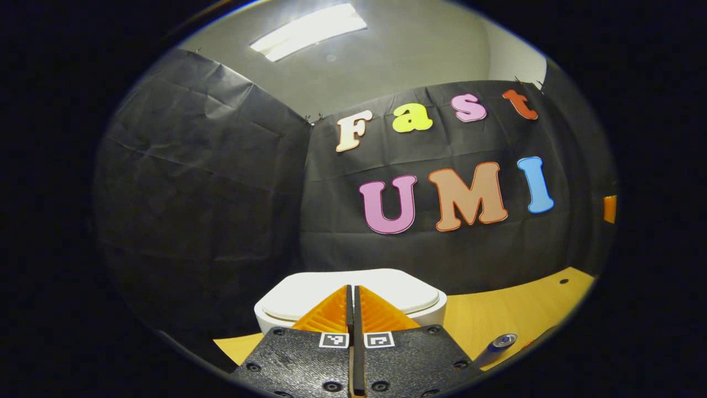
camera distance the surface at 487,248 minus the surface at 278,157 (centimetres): -37.1
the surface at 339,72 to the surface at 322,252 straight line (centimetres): 222.7
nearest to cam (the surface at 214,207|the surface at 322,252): surface at 214,207
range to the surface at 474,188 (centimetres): 59.7
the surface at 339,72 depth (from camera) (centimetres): 161.1
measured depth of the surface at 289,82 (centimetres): 168.2
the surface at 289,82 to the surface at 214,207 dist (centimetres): 214.3
